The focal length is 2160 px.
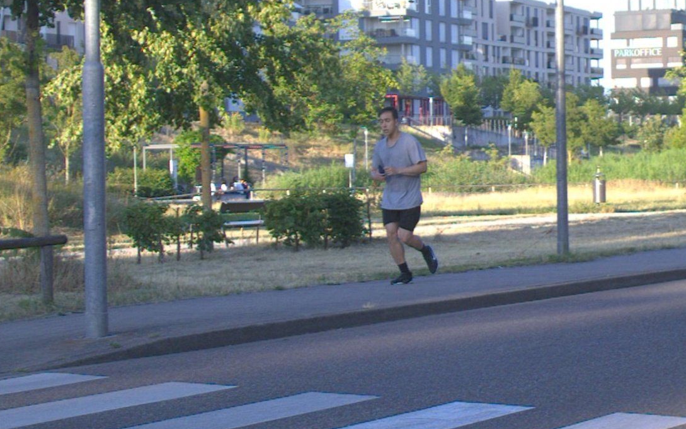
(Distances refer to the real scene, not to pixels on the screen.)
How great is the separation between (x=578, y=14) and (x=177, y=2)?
7096mm

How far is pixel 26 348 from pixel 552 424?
197 inches

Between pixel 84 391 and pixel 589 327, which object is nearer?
pixel 84 391

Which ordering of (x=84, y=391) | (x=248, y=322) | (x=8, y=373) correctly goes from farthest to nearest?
(x=248, y=322) > (x=8, y=373) > (x=84, y=391)

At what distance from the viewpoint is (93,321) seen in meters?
17.2

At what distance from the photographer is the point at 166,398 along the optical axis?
1295cm

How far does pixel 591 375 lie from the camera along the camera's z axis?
14.3 metres

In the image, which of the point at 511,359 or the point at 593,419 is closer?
the point at 593,419

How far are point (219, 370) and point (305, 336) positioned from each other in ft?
7.86

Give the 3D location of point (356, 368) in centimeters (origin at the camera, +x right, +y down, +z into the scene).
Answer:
(9, 103, 1456)

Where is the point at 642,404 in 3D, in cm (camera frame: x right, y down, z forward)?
(175, 111, 1262)

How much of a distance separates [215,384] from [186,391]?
38 cm

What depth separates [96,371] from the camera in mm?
14339

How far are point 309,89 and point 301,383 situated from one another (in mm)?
19031

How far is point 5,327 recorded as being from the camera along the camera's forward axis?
16.8m

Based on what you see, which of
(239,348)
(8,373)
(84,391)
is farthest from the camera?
(239,348)

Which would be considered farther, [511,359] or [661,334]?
[661,334]

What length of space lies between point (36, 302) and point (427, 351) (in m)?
4.45

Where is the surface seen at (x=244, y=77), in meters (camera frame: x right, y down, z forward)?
(-1.45, -2.01, 31.88)

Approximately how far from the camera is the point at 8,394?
13.1m

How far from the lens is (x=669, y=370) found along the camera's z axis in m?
14.6

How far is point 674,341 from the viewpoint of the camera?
16.7 m

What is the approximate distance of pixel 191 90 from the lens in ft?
106
